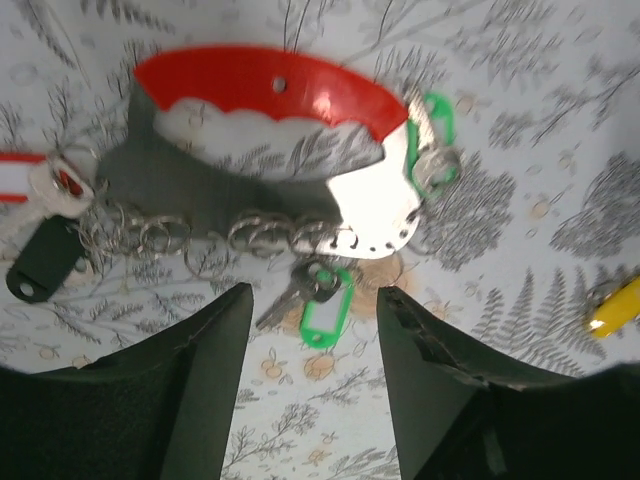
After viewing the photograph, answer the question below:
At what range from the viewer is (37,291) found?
183mm

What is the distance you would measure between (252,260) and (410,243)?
82mm

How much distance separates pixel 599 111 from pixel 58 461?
24.1 cm

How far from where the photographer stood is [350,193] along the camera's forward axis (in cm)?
19.0

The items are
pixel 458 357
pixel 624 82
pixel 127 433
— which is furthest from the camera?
pixel 624 82

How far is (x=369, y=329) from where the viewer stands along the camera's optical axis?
219 mm

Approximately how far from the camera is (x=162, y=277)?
19.3 cm

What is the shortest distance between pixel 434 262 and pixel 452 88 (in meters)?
0.087

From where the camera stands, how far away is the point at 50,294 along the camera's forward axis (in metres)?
0.184

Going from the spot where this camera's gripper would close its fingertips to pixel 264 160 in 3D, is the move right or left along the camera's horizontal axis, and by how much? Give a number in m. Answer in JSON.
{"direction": "left", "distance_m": 0.023}

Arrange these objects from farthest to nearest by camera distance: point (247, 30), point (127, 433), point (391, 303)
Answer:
point (247, 30) → point (391, 303) → point (127, 433)

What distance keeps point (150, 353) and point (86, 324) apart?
146 mm

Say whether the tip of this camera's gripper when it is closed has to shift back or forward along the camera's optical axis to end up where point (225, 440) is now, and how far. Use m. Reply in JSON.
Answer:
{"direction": "back", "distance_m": 0.037}

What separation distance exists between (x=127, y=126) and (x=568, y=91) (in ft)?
0.674

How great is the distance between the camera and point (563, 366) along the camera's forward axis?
0.812ft

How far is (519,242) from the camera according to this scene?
211 millimetres

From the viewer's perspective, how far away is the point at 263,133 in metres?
0.175

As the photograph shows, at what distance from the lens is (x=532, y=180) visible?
7.86 inches

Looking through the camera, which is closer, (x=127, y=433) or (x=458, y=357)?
(x=127, y=433)

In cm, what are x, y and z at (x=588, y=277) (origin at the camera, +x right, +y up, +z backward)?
(15.6, -1.9, -22.6)

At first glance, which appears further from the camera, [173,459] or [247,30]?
[247,30]

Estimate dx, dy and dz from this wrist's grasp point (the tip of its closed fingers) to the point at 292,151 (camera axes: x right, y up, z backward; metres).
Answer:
(-0.010, 0.062, -0.031)

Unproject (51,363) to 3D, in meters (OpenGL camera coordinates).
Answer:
(-0.142, -0.062, -0.202)

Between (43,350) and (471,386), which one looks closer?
(471,386)

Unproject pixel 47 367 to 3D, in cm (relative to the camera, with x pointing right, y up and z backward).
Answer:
(-14.5, -6.5, -20.3)

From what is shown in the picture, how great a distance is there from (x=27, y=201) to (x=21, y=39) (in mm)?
66

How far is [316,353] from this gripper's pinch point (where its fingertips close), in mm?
83
